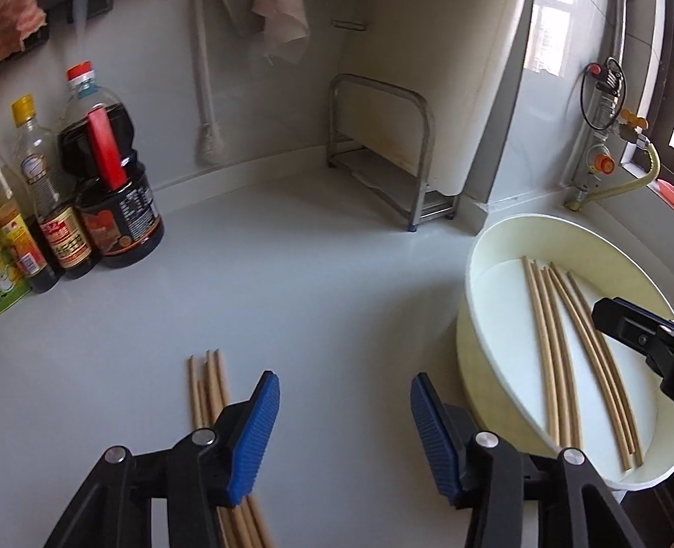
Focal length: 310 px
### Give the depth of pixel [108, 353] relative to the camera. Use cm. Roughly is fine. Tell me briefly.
Maybe 24 centimeters.

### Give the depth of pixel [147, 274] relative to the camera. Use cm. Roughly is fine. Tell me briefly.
Maybe 32 centimeters.

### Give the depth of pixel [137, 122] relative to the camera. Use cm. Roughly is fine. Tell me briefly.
Maybe 32 centimeters.

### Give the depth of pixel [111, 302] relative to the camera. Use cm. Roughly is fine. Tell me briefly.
Maybe 29 centimeters.

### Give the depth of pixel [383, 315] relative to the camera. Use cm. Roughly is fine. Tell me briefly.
Maybe 29 centimeters.

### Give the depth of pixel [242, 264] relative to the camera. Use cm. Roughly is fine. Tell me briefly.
Maybe 34 centimeters.

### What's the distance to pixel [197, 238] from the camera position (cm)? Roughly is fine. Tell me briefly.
37 centimeters from the camera.

